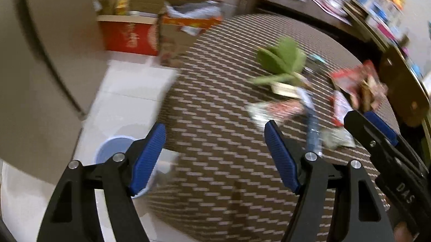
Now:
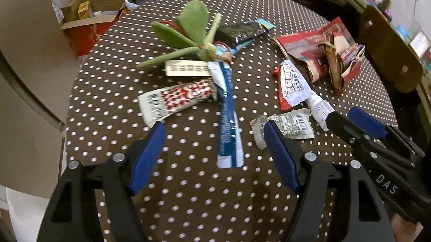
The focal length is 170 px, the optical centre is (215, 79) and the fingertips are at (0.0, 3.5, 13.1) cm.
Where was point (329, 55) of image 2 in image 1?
[364, 91]
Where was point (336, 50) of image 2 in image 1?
[369, 87]
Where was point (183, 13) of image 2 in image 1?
[280, 46]
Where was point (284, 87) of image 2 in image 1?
[338, 111]
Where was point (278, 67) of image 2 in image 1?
[331, 95]
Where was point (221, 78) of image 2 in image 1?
[307, 101]
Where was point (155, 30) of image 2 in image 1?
[257, 55]
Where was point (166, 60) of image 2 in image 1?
[271, 80]
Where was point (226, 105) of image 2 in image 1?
[311, 121]
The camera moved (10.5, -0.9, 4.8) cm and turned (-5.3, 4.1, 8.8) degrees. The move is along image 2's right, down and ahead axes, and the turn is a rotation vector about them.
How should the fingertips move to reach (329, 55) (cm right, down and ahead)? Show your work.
In image 1: (364, 91)
Lens distortion: too large to triangulate
Depth ≈ 19.3 cm
Right of the camera ≈ 15.7 cm
Down from the camera ≈ -3.3 cm
Offset = (right, down, depth) - fingertips = (15.7, -3.3, 19.3) - (0.0, 3.5, 13.1) = (15.7, -6.8, 6.2) cm
Between the fingers? no
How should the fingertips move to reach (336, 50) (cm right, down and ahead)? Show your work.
In image 1: (369, 87)
Lens distortion: too large to triangulate
Depth ≈ 19.3 cm
Right of the camera ≈ 17.2 cm
Down from the camera ≈ -4.2 cm
Offset = (right, down, depth) - fingertips = (17.2, -4.2, 19.3) - (0.0, 3.5, 13.1) = (17.2, -7.7, 6.2) cm
Between the fingers? no
